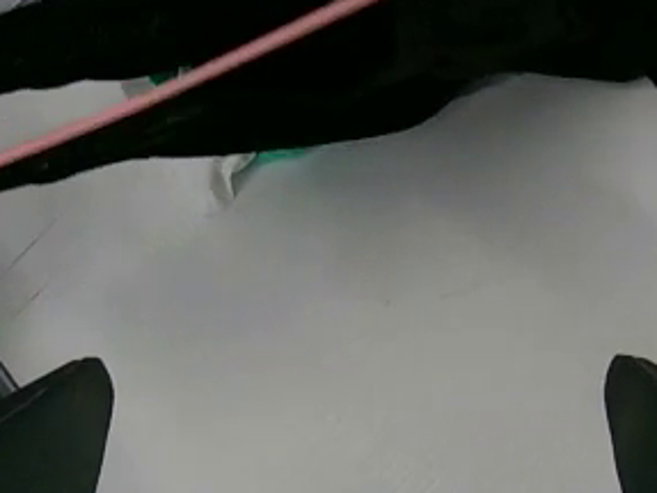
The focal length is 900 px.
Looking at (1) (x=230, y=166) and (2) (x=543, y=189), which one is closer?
(2) (x=543, y=189)

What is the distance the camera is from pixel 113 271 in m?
0.611

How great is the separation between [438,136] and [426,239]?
0.074 m

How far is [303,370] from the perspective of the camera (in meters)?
0.516

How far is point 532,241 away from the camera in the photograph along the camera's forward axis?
497 mm

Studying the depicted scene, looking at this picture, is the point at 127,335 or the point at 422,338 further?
the point at 127,335

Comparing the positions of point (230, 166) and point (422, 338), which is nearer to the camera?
point (422, 338)

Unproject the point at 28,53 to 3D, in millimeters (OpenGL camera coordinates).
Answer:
(-102, 65, -310)

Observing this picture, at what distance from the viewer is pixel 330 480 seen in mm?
476

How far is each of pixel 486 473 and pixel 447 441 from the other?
0.027 m

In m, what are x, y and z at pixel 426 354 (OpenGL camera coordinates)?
(0.055, -0.060, -0.490)

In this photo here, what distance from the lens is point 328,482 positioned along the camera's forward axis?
1.563 ft

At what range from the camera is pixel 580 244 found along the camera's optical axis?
48.5 cm

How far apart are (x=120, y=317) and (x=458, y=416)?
24.4cm

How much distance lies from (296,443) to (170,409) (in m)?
0.090

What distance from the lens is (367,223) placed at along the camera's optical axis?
548 mm

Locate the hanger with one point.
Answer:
[195, 74]

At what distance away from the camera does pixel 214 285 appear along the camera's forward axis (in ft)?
1.876
